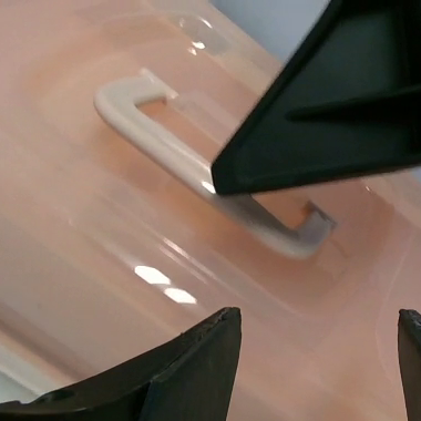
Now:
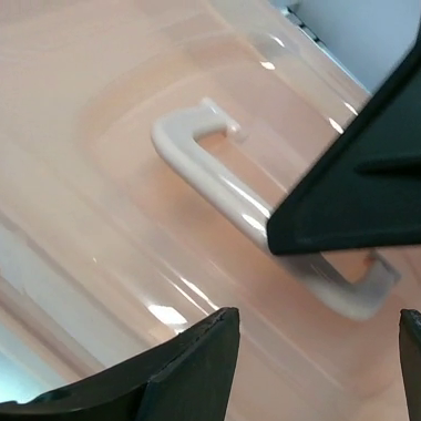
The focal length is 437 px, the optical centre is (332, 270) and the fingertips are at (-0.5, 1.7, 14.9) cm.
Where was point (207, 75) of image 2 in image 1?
[138, 51]
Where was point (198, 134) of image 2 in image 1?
[140, 102]
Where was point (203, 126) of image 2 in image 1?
[143, 95]
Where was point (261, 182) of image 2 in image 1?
[201, 142]
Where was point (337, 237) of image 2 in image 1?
[273, 177]
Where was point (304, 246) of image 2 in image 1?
[245, 186]
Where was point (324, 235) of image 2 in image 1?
[261, 176]
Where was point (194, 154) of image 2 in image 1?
[137, 120]
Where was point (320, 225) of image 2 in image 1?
[258, 167]
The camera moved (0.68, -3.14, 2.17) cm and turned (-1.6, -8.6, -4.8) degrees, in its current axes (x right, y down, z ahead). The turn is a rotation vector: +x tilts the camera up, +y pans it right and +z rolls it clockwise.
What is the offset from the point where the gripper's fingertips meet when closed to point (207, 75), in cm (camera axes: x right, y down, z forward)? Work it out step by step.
Same point in image 1: (138, 51)
Lens distortion: small
Without the rotation = (138, 51) rotated by (1.6, 8.6, 4.8) degrees = (228, 35)
Parallax in y = 35 − 75 = -40 px
Pixels from centre = 35 − 270 = -235 px
Depth = (focal length × move down − pixels from centre × move ahead) / parallax = (437 × (-3.14) − (-235) × 2.17) / (-40) = (-1372.18 − (-509.95)) / (-40) = -862.23 / (-40) = 21.6 cm
Right of the camera = (x − centre x) × depth / focal length = (207 − 332) × 21.6 / 437 = -6.2 cm
Down from the camera = (y − centre y) × depth / focal length = (75 − 270) × 21.6 / 437 = -9.6 cm
Offset = (right, down, depth) − fingertips = (-6.2, -9.6, 21.6) − (-0.5, 1.7, 14.9) = (-5.7, -11.3, 6.7) cm
Between the fingers? no
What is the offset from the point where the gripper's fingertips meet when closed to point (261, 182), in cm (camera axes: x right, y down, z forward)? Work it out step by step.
Same point in image 1: (201, 142)
Lens distortion: small
Without the rotation = (201, 142) rotated by (1.6, 8.6, 4.8) degrees = (280, 125)
Parallax in y = 125 − 182 = -57 px
Pixels from centre = 125 − 270 = -145 px
Depth = (focal length × move down − pixels from centre × move ahead) / parallax = (437 × (-3.14) − (-145) × 2.17) / (-57) = (-1372.18 − (-314.65)) / (-57) = -1057.53 / (-57) = 18.6 cm
Right of the camera = (x − centre x) × depth / focal length = (261 − 332) × 18.6 / 437 = -3.0 cm
Down from the camera = (y − centre y) × depth / focal length = (182 − 270) × 18.6 / 437 = -3.7 cm
Offset = (right, down, depth) − fingertips = (-3.0, -3.7, 18.6) − (-0.5, 1.7, 14.9) = (-2.5, -5.4, 3.7) cm
Between the fingers? no
